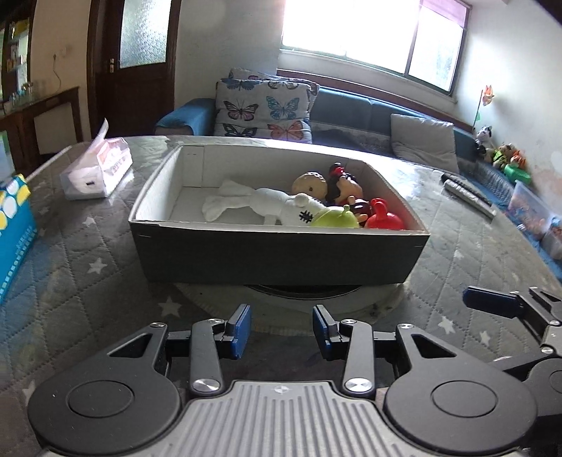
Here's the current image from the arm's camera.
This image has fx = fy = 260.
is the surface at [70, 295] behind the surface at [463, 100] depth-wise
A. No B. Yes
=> A
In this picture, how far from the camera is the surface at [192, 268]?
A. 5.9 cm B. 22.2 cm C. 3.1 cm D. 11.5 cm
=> B
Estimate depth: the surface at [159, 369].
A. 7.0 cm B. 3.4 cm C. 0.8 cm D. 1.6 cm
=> A
